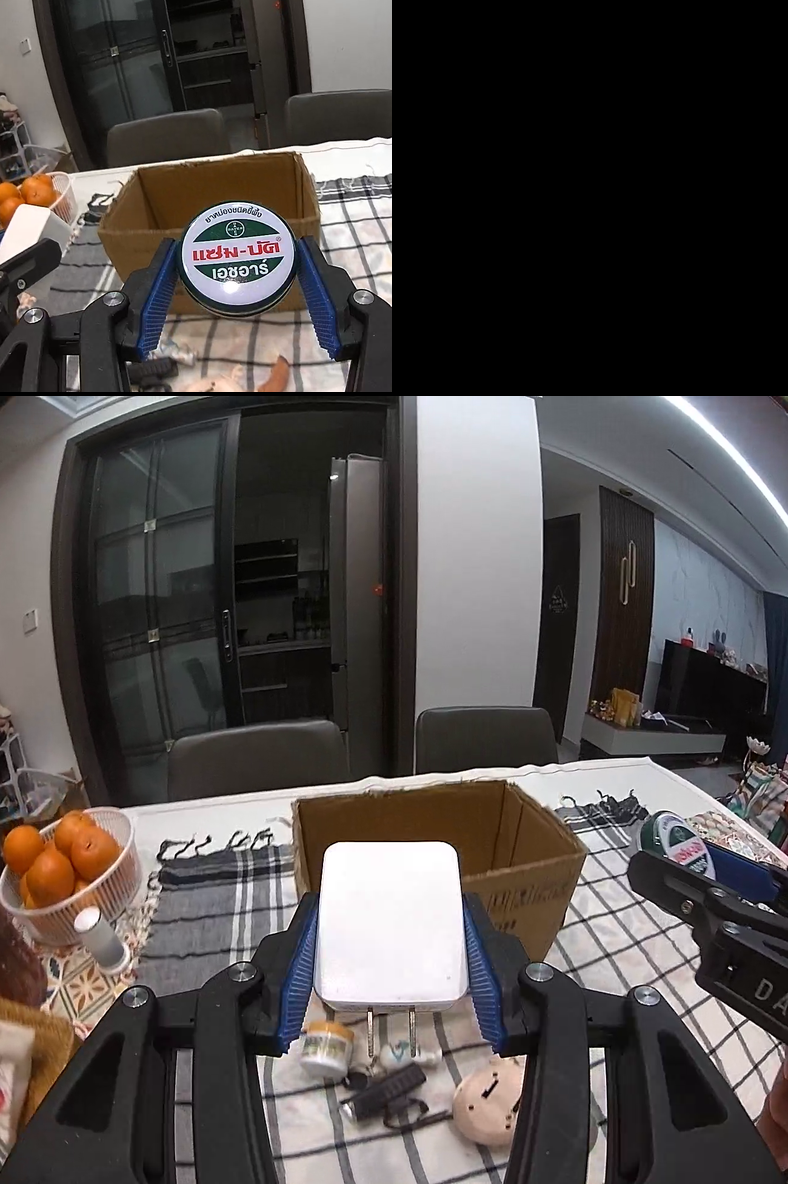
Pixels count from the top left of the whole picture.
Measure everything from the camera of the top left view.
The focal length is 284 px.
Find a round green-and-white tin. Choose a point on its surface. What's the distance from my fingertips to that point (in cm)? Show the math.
Where the fingertips would meet: at (239, 249), depth ≈ 12.9 cm
Round green-and-white tin: at (237, 263), depth ≈ 10.3 cm
Ahead = object depth − fingertip depth = 10.3 − 12.9 = -2.6 cm
Right of the fingertips ≈ -0.1 cm
Down from the fingertips ≈ -0.2 cm
Distance = √(ahead² + right² + down²) = √((-2.6)² + (-0.1)² + (-0.2)²) = 2.6 cm
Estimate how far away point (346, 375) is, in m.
0.228
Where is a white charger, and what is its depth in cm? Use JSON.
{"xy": [28, 231], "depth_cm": 13.2}
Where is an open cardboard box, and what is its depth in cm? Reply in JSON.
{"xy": [159, 203], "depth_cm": 41.5}
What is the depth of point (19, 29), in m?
1.265
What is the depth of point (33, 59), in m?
1.377
